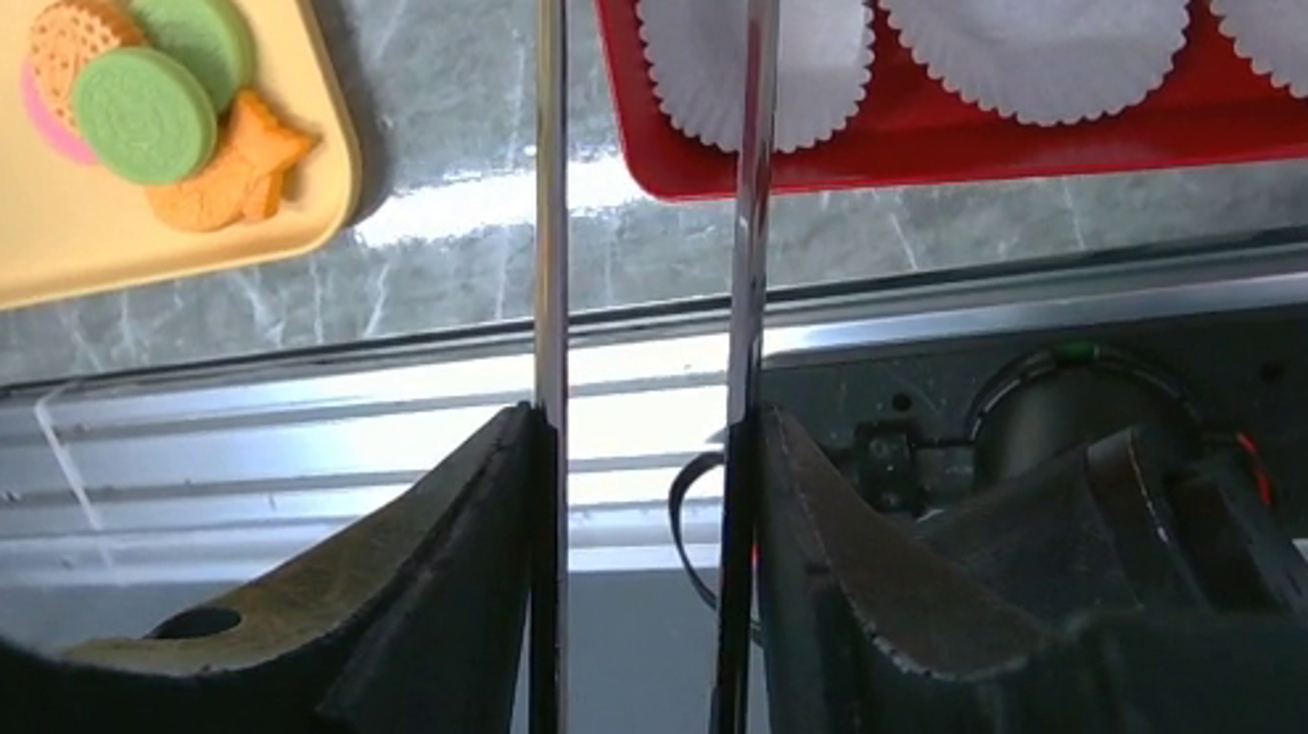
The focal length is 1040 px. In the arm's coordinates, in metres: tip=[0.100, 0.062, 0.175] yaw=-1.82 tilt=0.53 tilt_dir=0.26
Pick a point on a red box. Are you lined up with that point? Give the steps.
Red box: at (1216, 112)
Spot straight below the gripper: (792, 200)
Gap right in the image ≈ 0.096 m
Gap up in the image ≈ 0.018 m
Image right, in the arm's axes = (cos(yaw), sin(yaw)) = (cos(-1.82), sin(-1.82)) = (-0.247, -0.969)
Image up, in the arm's axes = (-sin(yaw), cos(yaw)) = (0.969, -0.247)
Move = gap right * image right + gap up * image up = 0.096 * (-0.247, -0.969) + 0.018 * (0.969, -0.247) = (-0.006, -0.097) m
Target = tip + move = (0.100, 0.062) + (-0.006, -0.097) = (0.094, -0.035) m
Distance to move = sqrt((-0.006)^2 + (-0.097)^2) = 0.097 m
Lined up (within 0.02 m)? 0.097 >= 0.02, so no
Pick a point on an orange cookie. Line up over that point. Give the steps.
Orange cookie: at (75, 33)
Spot straight below the gripper: (792, 200)
Gap right in the image ≈ -0.239 m
Gap up in the image ≈ 0.025 m
Image right, in the arm's axes = (cos(yaw), sin(yaw)) = (cos(-1.82), sin(-1.82)) = (-0.247, -0.969)
Image up, in the arm's axes = (-sin(yaw), cos(yaw)) = (0.969, -0.247)
Move = gap right * image right + gap up * image up = -0.239 * (-0.247, -0.969) + 0.025 * (0.969, -0.247) = (0.083, 0.225) m
Target = tip + move = (0.100, 0.062) + (0.083, 0.225) = (0.183, 0.287) m
Distance to move = sqrt(0.083^2 + 0.225^2) = 0.240 m
Lined up before moving (within 0.02 m)? 0.240 >= 0.02, so no
